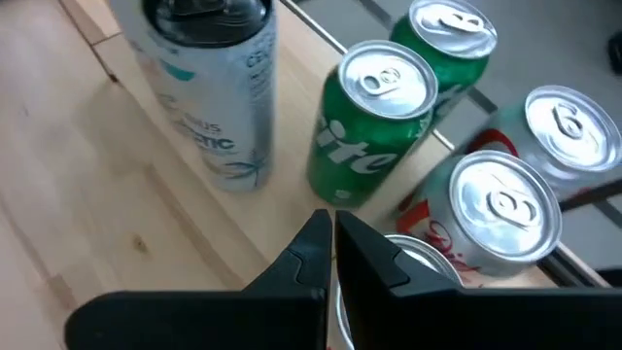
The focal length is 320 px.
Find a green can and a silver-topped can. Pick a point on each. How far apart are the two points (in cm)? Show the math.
Green can: pixel (381, 86), depth ≈ 16.4 cm
Silver-topped can: pixel (556, 130), depth ≈ 16.6 cm
Difference across the image ≈ 9.7 cm
Depth difference = 16.6 − 16.4 = 0.2 cm
Total distance = √(difference across the image² + depth difference²) = √(9.7² + 0.2²) = 9.7 cm
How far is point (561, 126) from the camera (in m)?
0.167
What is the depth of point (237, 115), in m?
0.163
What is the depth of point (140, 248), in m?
0.278
